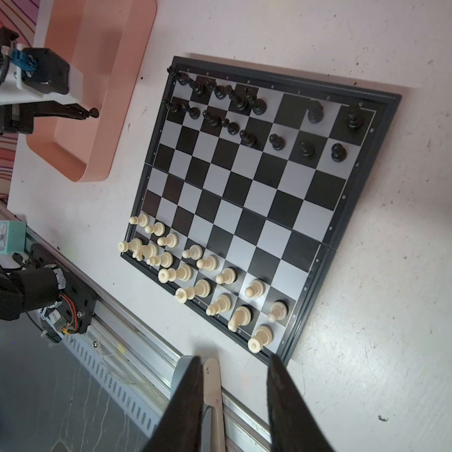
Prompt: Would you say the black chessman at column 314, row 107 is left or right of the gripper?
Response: right

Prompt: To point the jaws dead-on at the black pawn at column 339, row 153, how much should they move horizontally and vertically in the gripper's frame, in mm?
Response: 89 to the right, 44 up

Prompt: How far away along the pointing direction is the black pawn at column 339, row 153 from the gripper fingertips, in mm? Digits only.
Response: 145

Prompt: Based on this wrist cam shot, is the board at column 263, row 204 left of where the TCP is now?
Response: no

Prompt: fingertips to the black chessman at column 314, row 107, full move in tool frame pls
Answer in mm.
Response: 71 to the right, 75 up, 168 forward

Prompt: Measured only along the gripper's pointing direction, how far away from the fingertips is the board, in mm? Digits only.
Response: 171

